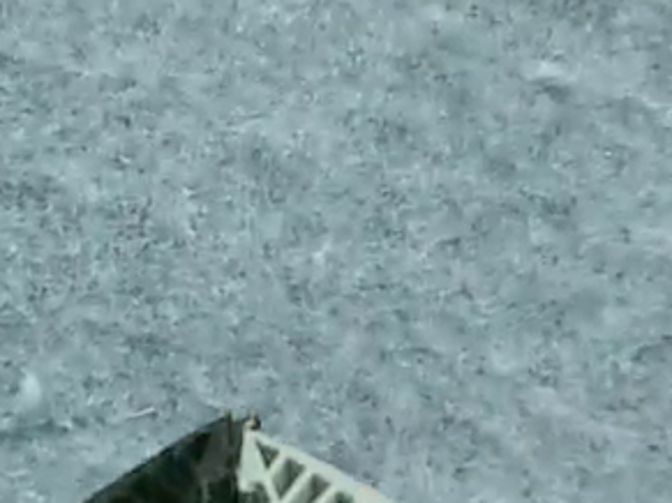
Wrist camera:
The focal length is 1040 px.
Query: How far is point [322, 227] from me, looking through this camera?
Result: Measured from the camera, point [322, 227] is 6.0 in away.
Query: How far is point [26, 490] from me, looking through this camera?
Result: Measured from the camera, point [26, 490] is 5.8 in away.
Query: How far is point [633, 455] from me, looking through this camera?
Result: Measured from the camera, point [633, 455] is 5.8 in away.
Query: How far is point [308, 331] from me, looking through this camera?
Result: Measured from the camera, point [308, 331] is 5.9 in away.
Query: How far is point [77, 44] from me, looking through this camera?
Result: Measured from the camera, point [77, 44] is 6.1 in away.
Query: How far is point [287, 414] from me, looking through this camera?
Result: Measured from the camera, point [287, 414] is 5.8 in away.
